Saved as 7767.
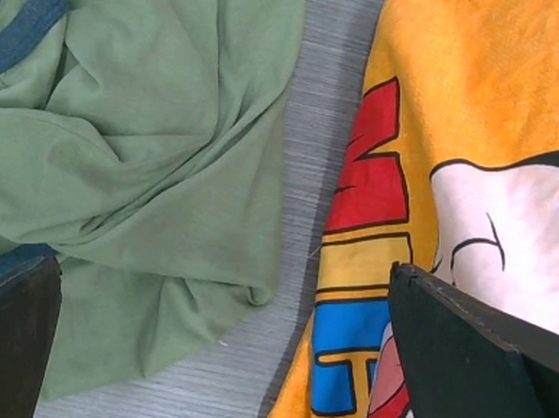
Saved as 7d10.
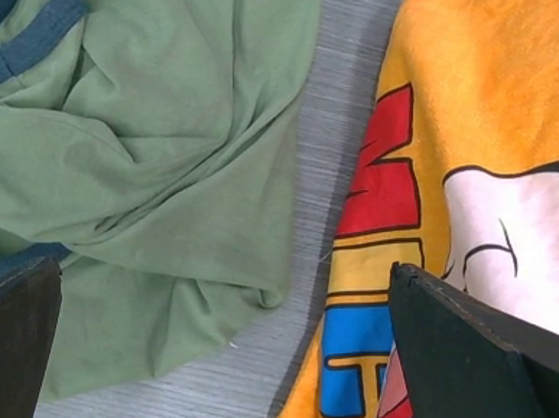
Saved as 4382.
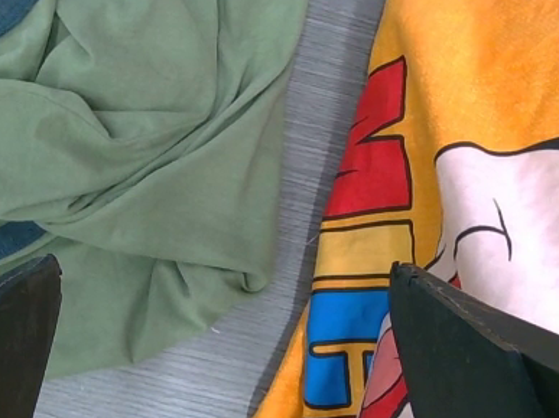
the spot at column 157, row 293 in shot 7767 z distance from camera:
29.7 centimetres
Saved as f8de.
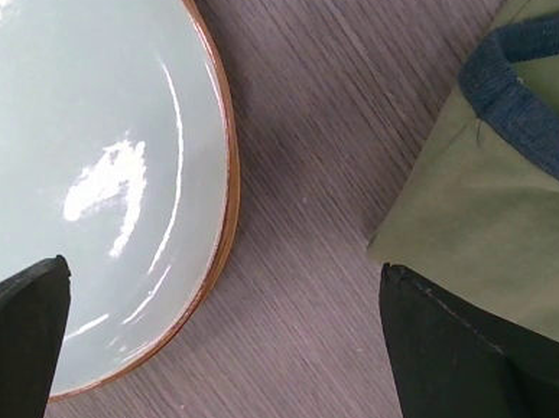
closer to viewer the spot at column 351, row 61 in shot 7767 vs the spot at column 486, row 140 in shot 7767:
The spot at column 486, row 140 in shot 7767
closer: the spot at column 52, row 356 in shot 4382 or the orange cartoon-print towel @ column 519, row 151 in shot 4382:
The orange cartoon-print towel @ column 519, row 151 in shot 4382
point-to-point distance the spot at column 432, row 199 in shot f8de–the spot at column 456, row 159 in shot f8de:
1.6 centimetres
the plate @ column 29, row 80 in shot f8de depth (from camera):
20.0 centimetres
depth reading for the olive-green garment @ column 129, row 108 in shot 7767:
26.8 centimetres
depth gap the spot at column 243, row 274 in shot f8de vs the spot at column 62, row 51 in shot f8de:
4.3 centimetres
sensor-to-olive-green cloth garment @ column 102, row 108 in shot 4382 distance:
25.8 centimetres
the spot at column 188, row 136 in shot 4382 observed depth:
27.7 centimetres
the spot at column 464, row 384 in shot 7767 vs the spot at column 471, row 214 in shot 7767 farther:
The spot at column 471, row 214 in shot 7767
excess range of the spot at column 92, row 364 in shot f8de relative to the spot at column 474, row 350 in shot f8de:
11.9 centimetres
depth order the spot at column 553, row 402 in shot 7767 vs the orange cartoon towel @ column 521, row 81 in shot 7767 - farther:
The orange cartoon towel @ column 521, row 81 in shot 7767
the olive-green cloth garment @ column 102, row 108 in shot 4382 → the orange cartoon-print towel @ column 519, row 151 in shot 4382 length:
17.8 centimetres
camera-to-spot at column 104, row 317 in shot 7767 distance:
28.9 centimetres
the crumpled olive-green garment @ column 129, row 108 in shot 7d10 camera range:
26.9 centimetres
